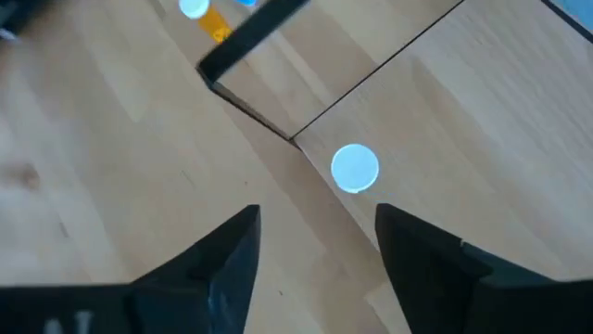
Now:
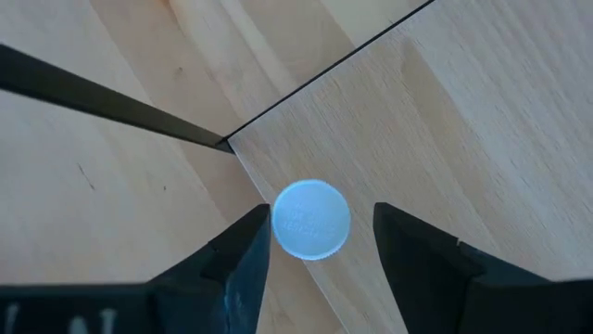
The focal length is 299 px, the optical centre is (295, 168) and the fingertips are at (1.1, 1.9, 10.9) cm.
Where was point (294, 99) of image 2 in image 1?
[336, 108]
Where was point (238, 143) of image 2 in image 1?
[301, 140]
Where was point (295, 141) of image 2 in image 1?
[340, 135]
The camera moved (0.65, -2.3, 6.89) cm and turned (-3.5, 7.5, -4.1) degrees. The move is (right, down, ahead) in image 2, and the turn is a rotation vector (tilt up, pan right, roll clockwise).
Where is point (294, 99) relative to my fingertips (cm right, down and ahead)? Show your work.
Match in image 1: (336, 108)
Lens distortion: small
Without the rotation = (336, 108) rotated by (3.5, -7.5, 4.1) degrees = (302, 91)
Shift in x = 302 - 294 = 8 px, too small to triangulate
Estimated depth ≈ 15.6 cm
Right of the camera = (x - centre x) × depth / focal length = (294 - 295) × 15.6 / 299 = -0.1 cm
Down from the camera = (y - centre y) × depth / focal length = (99 - 168) × 15.6 / 299 = -3.6 cm
From the fingertips = (right, down, depth) - fingertips = (-0.1, -3.6, 15.6) - (1.1, 1.9, 10.9) = (-1.2, -5.5, 4.7) cm
Would closing now pinch that exact spot? no
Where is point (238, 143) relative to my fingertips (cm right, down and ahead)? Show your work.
Match in image 1: (301, 140)
Lens distortion: small
Without the rotation = (301, 140) rotated by (3.5, -7.5, 4.1) degrees = (264, 120)
Shift in x = 264 - 238 = 26 px
Pixels from centre = 264 - 295 = -31 px
Depth = (focal length × move right - pixels from centre × move ahead) / shift = (299 × 0.65 - (-31) × 6.89) / 26 = (194.35 - (-213.59)) / 26 = 407.94 / 26 = 15.7 cm
Right of the camera = (x - centre x) × depth / focal length = (238 - 295) × 15.7 / 299 = -3.0 cm
Down from the camera = (y - centre y) × depth / focal length = (143 - 168) × 15.7 / 299 = -1.3 cm
From the fingertips = (right, down, depth) - fingertips = (-3.0, -1.3, 15.7) - (1.1, 1.9, 10.9) = (-4.1, -3.2, 4.8) cm
Would closing now pinch that exact spot? no
